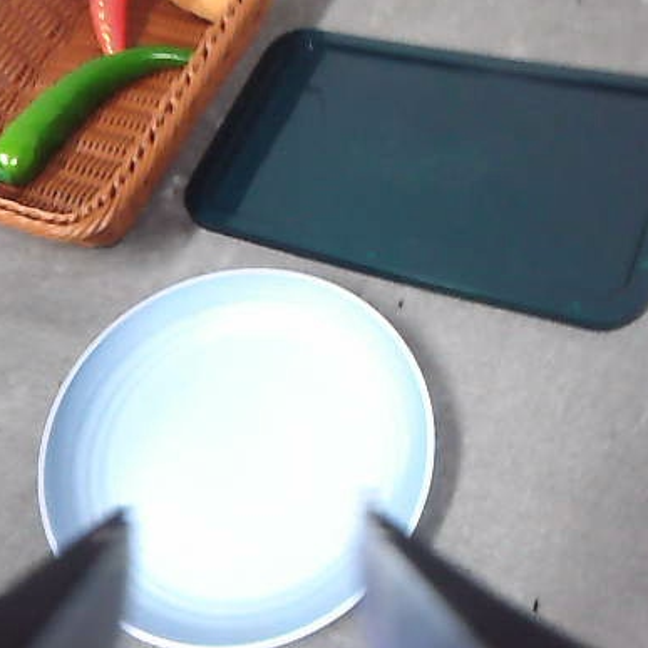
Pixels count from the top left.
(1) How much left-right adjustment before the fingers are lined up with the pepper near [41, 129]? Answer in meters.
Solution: Should be 0.129 m left.
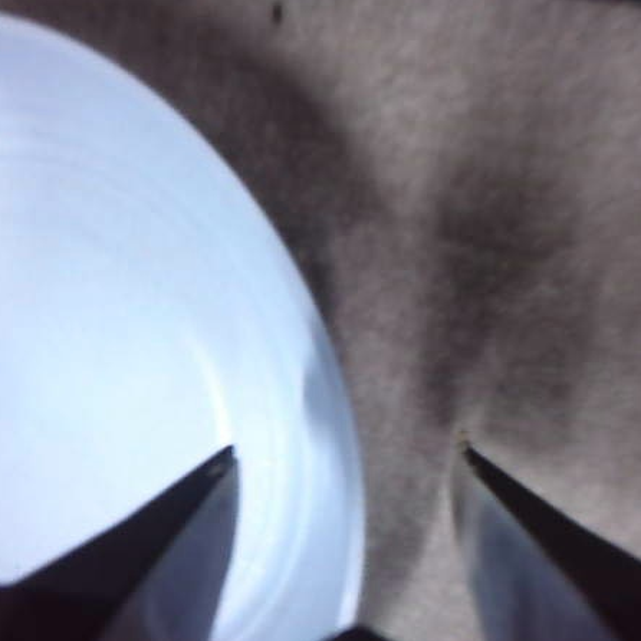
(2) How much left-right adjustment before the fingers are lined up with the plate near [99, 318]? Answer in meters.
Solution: Should be 0.065 m left.
